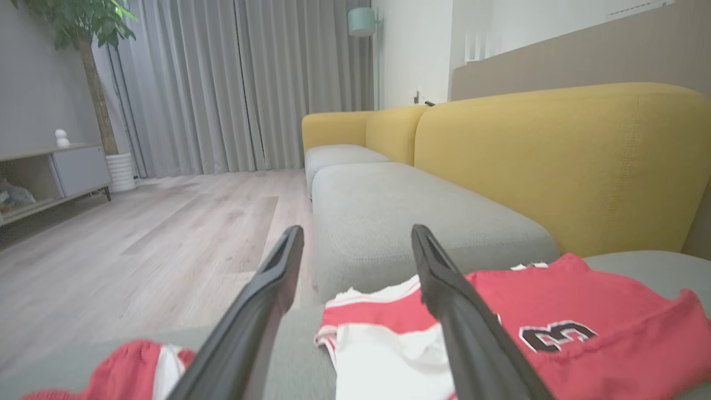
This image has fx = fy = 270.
| closer: the yellow backrest @ 555,155 or the wooden floor @ 167,233 | the yellow backrest |
| closer: the spot at pixel 359,386 or the spot at pixel 308,145 | the spot at pixel 359,386 |
| closer: the spot at pixel 121,230 or the spot at pixel 201,126 | the spot at pixel 121,230 |
| closer: the spot at pixel 112,195 or the spot at pixel 330,16 | the spot at pixel 112,195 |
| line length the yellow backrest @ 555,155 to the wooden floor @ 167,233 | 6 feet |
| camera depth of the spot at pixel 185,115 | 10 feet |
